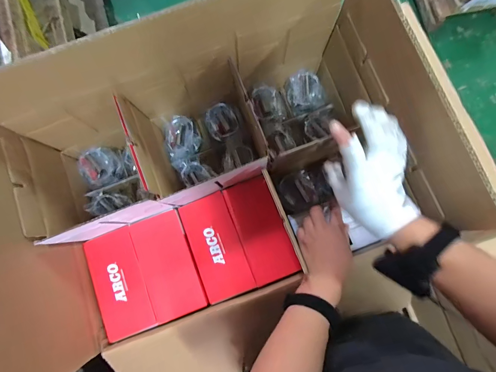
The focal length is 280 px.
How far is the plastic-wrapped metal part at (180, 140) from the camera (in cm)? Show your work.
Edge pixels: (179, 115), (179, 172)
True size ≈ 11.4 cm
Size in pixels = 172 − 115 = 57 px
Depth = focal length × true size / size in pixels = 280 × 11.4 / 57 = 56.0 cm
